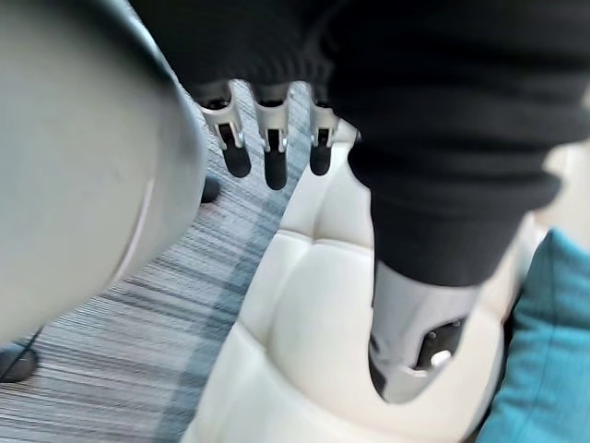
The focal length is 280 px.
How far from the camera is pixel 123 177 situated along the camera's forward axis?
90mm

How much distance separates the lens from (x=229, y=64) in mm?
72

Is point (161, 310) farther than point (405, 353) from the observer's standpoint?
Yes

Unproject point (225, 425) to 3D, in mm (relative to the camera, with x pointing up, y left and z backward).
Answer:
(-289, 116, -410)

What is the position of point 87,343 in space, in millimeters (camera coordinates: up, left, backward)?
(-201, 381, -488)

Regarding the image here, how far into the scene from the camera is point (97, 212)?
0.09m

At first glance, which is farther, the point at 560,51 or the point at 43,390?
the point at 43,390

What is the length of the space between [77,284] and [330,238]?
33.2 centimetres

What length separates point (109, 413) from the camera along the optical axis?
0.51 m

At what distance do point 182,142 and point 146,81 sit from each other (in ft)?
0.09

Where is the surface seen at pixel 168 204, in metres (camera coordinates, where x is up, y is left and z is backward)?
(0.010, 0.057, -0.118)

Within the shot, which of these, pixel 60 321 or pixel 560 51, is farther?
pixel 60 321

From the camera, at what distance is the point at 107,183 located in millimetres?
85

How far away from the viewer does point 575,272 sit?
1.201 ft

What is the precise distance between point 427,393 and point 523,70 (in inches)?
15.59

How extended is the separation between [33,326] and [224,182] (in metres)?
0.53

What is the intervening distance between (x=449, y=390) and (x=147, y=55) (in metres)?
0.45

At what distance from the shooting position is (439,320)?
0.238 feet

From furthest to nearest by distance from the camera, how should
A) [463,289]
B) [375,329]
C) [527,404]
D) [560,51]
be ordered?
[527,404] > [375,329] > [463,289] > [560,51]

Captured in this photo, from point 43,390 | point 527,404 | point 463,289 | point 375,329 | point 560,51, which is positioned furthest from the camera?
point 43,390

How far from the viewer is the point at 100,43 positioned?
0.235 ft

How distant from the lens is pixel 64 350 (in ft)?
1.55

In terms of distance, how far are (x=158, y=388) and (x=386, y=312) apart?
0.63 meters
